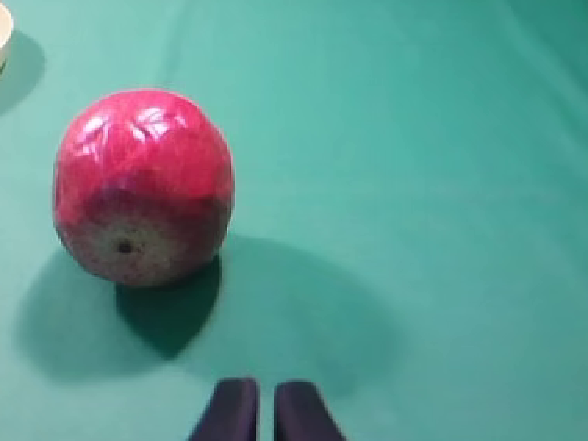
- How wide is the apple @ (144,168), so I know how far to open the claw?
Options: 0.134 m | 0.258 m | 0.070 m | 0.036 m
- 0.070 m
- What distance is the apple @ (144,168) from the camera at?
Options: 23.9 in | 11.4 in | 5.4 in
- 11.4 in
